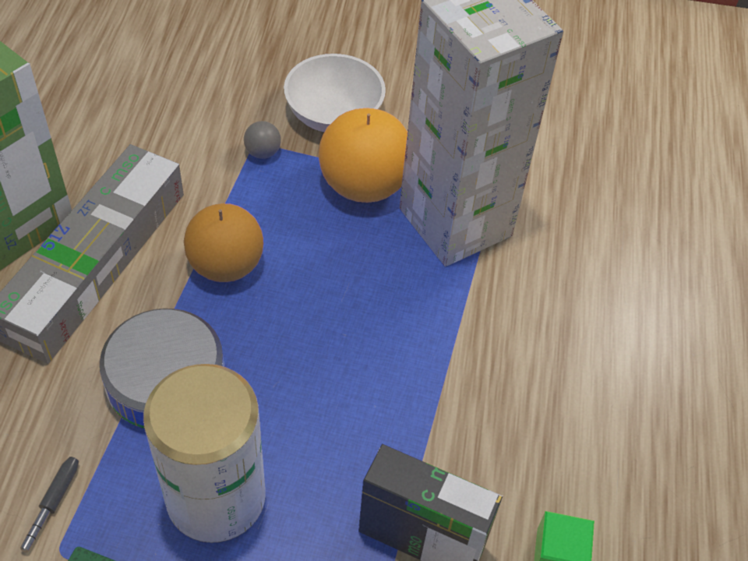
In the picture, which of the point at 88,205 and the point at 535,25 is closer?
the point at 535,25

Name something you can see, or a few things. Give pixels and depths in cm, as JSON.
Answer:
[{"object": "can", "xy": [153, 356], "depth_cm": 71.8}]

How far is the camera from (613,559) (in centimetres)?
68.4

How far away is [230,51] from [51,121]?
0.577 ft

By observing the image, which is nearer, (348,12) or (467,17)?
(467,17)

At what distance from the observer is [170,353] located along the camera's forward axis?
28.37 inches

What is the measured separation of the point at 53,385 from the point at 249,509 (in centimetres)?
18.5

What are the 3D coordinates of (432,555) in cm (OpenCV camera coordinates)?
(3.7, 17.6, 66.2)

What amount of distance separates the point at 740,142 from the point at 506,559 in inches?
17.96

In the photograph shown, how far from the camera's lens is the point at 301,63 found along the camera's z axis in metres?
0.91

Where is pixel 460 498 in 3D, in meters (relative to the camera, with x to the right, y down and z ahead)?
(0.052, 0.130, 0.618)

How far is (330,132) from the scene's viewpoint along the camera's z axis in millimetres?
819

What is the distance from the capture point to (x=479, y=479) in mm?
714

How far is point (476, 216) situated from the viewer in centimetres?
78.8

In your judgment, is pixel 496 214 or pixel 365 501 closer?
pixel 365 501

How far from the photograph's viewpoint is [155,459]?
0.61 m

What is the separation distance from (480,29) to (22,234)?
1.253 feet

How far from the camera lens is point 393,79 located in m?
0.95
